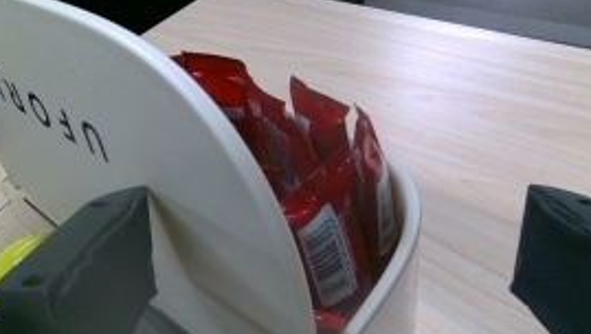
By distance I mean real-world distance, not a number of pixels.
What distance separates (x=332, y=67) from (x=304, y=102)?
305 mm

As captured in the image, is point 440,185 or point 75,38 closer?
point 75,38

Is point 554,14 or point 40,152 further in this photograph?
point 554,14

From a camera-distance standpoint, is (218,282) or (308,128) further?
(308,128)

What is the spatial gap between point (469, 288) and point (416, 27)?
28.6cm

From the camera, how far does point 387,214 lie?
13.7 centimetres

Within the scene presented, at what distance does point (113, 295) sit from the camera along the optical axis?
0.250ft

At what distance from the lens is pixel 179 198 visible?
0.085m

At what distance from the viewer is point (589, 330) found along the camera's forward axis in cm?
7.6

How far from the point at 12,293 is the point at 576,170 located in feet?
1.069

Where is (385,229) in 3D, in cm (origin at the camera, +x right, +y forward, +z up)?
(2.6, 14.0, -1.8)

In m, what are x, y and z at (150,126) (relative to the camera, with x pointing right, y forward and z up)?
(-0.027, 0.090, 0.008)

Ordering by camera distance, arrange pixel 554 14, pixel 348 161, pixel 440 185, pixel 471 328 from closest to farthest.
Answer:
1. pixel 348 161
2. pixel 471 328
3. pixel 440 185
4. pixel 554 14

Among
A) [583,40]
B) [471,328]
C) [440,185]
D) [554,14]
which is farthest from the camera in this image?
[554,14]

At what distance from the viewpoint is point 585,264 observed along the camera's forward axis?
76 mm

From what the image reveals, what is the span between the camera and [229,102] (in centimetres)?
17.7

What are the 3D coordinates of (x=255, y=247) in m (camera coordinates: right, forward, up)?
(-0.007, 0.088, -0.015)

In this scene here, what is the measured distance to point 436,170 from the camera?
32.7 cm

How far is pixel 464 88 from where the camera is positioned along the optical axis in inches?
15.10

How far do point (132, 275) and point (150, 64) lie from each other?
0.037 metres

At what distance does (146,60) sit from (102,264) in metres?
0.034

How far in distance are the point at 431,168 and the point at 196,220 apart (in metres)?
0.258

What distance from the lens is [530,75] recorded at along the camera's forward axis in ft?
1.246
